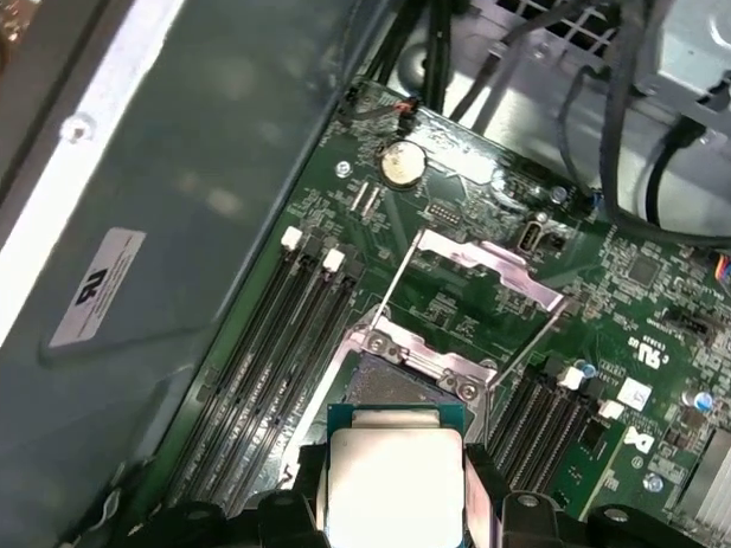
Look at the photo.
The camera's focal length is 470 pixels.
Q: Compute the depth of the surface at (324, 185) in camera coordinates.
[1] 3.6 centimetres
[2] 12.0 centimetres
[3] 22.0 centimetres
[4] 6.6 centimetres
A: [3] 22.0 centimetres
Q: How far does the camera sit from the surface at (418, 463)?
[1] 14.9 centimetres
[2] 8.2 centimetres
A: [1] 14.9 centimetres
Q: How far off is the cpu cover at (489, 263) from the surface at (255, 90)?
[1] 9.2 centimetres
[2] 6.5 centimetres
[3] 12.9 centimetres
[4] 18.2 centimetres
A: [3] 12.9 centimetres
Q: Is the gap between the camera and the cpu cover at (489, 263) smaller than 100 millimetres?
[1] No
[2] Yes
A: [1] No
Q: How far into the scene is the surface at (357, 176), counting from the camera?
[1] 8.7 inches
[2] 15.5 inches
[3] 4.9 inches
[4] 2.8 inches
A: [1] 8.7 inches
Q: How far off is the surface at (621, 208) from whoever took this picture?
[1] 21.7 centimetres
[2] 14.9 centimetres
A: [1] 21.7 centimetres
